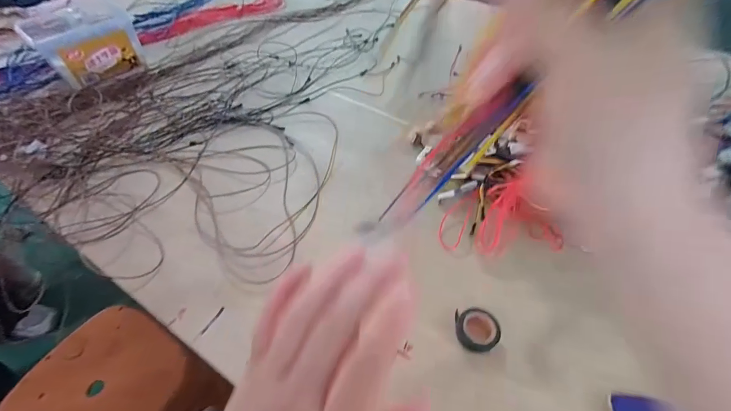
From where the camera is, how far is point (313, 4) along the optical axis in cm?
106.6

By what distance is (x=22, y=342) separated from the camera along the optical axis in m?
1.020

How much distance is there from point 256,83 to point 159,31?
1.386 ft

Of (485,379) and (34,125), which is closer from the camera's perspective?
(485,379)

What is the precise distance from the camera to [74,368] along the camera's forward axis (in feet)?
2.002

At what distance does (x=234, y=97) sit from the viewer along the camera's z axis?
72.7cm

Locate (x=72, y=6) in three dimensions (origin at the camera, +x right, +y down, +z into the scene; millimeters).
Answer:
(-953, -648, 1092)

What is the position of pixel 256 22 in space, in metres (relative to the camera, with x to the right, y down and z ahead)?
(-0.319, -0.537, 0.986)

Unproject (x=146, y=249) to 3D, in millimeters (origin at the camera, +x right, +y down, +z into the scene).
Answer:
(-318, 63, 486)

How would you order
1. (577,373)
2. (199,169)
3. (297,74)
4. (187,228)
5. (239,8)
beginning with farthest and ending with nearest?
(239,8)
(297,74)
(199,169)
(187,228)
(577,373)

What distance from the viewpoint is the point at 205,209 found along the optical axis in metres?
0.531

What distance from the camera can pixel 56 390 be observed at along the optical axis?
1.947ft

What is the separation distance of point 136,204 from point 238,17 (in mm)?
735

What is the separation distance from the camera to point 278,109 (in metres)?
0.707

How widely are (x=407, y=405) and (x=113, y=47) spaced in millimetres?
917

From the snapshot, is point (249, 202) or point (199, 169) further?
point (199, 169)

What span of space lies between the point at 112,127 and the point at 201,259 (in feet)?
1.321

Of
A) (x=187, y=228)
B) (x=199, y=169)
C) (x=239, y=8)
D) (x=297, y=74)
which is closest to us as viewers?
(x=187, y=228)

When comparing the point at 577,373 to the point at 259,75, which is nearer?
the point at 577,373

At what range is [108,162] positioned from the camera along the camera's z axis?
1.985 feet

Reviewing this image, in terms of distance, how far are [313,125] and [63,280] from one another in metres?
1.115

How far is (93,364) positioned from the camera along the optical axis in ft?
2.046

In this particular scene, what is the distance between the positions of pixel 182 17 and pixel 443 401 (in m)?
1.203
